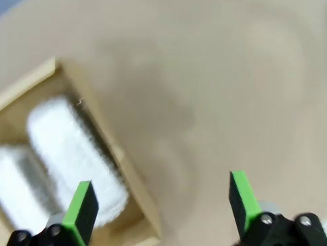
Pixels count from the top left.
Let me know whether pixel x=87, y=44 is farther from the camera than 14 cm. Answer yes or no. yes
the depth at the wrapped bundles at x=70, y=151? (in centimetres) 25.5 cm
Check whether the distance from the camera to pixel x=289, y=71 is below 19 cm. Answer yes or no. no
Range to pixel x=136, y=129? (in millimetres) 340 mm
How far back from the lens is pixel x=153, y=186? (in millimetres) 356 mm
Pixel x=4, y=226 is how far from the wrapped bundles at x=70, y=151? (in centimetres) 15.4 cm
